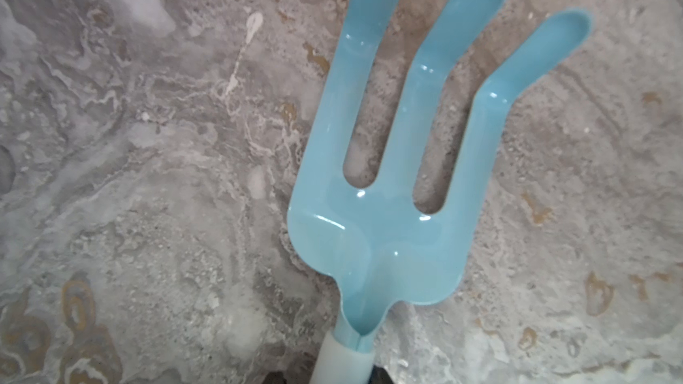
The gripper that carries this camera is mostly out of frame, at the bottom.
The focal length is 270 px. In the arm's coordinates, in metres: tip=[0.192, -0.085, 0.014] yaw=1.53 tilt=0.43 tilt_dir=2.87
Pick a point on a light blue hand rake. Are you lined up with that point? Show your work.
Light blue hand rake: pixel (393, 253)
Spot straight below the gripper: (326, 380)
Error right in the image ≈ 0.021 m
Error up in the image ≈ 0.042 m
Image right, in the arm's axes = (cos(yaw), sin(yaw)) = (cos(1.53), sin(1.53)) = (0.041, 0.999)
Image up, in the arm's axes = (-sin(yaw), cos(yaw)) = (-0.999, 0.041)
Move = error right × image right + error up × image up = 0.021 × (0.041, 0.999) + 0.042 × (-0.999, 0.041) = (-0.041, 0.023) m
Goal = tip + move = (0.192, -0.085) + (-0.041, 0.023) = (0.151, -0.062) m
Length of the move = √((-0.041)² + 0.023²) = 0.047 m
Lined up (within 0.02 m)? 0.047 ≥ 0.02, so no
